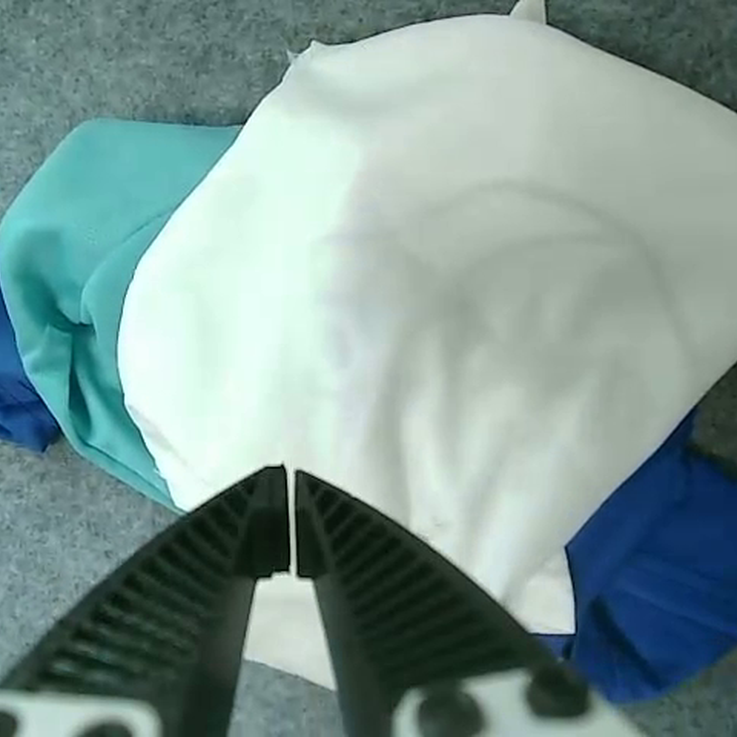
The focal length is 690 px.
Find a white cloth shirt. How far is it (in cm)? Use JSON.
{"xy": [481, 249], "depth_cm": 19.7}
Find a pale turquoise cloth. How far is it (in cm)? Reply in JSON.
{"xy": [76, 234], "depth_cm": 22.2}
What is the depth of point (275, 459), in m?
0.197
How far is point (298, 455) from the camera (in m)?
0.196
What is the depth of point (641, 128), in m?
0.196
